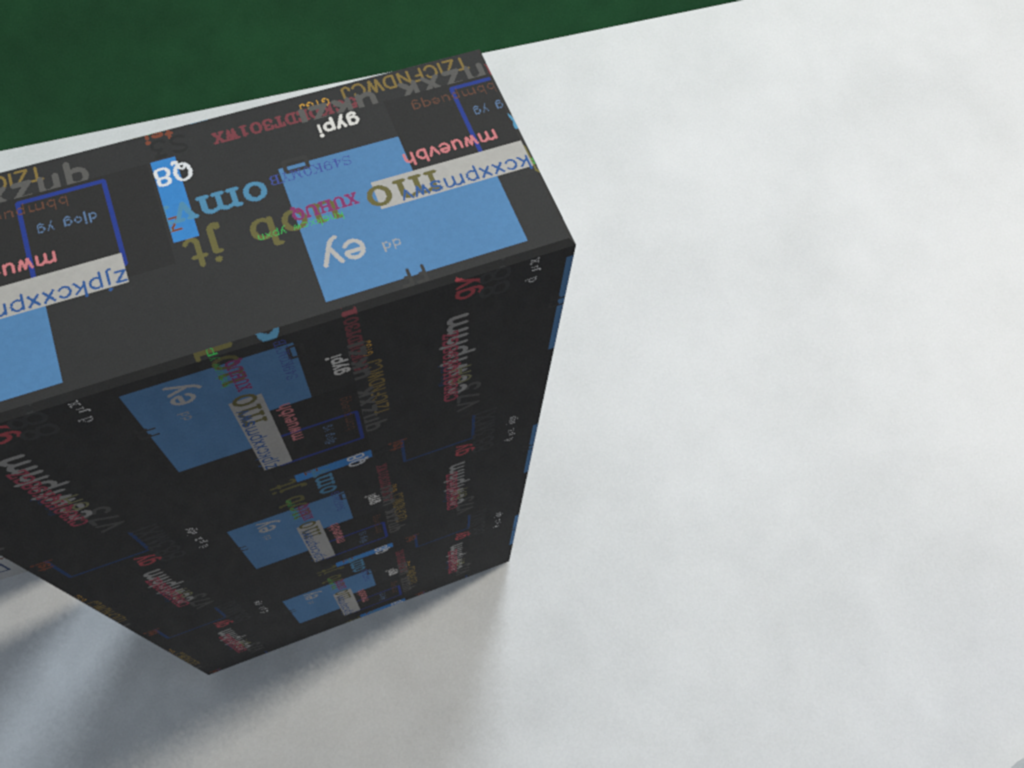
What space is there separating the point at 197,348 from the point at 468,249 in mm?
35

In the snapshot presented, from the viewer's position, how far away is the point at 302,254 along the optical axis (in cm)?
11.6

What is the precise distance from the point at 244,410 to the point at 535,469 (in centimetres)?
16.3

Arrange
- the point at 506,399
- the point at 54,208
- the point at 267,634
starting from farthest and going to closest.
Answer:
the point at 267,634 > the point at 506,399 > the point at 54,208

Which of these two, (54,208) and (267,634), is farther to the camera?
(267,634)

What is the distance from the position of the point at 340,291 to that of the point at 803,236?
24.5cm

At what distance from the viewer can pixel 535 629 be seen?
0.857 ft

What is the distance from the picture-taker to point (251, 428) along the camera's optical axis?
5.15 inches

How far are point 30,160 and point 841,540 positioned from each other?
0.958 ft

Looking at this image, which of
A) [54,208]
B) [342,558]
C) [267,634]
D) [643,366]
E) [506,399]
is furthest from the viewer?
[643,366]

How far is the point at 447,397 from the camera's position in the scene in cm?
14.7

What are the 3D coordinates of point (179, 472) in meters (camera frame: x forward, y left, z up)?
(0.134, 0.048, -0.013)

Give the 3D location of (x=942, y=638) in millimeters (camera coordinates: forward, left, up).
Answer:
(266, -123, -73)

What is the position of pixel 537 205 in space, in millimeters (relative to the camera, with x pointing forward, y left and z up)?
(121, -3, 23)

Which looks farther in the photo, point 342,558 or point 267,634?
point 267,634

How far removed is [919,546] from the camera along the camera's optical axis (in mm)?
278

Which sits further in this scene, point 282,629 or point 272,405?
point 282,629

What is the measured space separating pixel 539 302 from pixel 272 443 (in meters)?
0.045

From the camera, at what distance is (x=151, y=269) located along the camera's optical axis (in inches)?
4.49

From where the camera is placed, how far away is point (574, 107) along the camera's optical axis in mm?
341

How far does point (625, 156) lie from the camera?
33.3 cm

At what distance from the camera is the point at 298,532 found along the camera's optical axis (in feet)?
0.580
